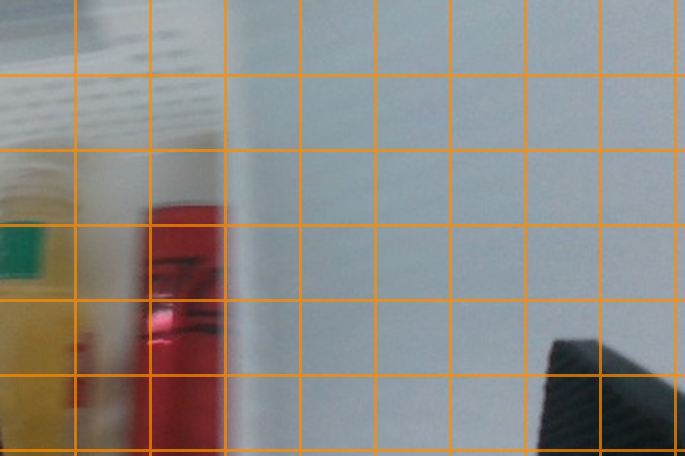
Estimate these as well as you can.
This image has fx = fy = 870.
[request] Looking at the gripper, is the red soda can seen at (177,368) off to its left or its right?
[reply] left
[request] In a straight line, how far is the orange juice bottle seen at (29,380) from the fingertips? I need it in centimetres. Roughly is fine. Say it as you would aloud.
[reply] twenty-seven centimetres
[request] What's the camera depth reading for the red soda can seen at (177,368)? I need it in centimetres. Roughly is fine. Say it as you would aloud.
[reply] thirty-seven centimetres
